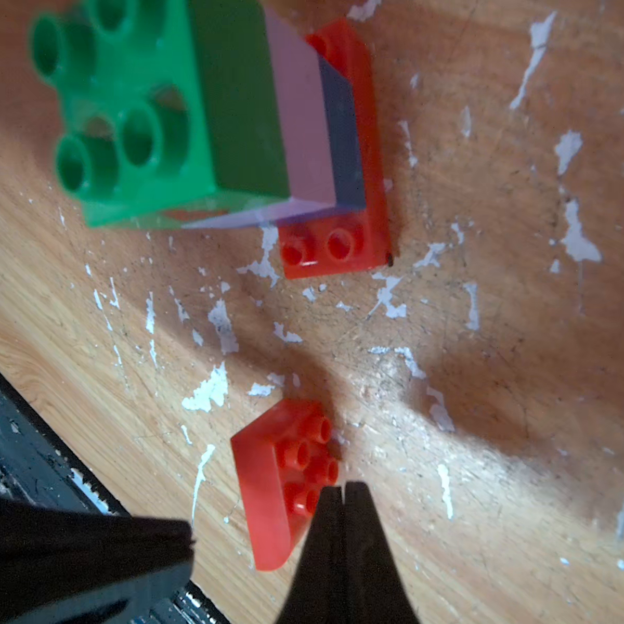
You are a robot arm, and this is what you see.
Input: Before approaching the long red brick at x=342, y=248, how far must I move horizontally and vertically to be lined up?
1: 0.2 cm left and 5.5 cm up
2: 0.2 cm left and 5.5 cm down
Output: 1: 0.2 cm left and 5.5 cm up
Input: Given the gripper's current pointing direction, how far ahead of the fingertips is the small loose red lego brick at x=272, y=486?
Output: 1.6 cm
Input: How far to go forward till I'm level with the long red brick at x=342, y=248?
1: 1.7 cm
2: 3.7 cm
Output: 2: 3.7 cm
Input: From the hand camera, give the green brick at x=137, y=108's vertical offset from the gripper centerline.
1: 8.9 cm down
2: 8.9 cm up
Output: 2: 8.9 cm up
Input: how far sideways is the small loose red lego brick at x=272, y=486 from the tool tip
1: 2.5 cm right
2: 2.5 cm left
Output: 2: 2.5 cm left
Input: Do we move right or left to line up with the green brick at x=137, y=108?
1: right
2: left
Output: 2: left
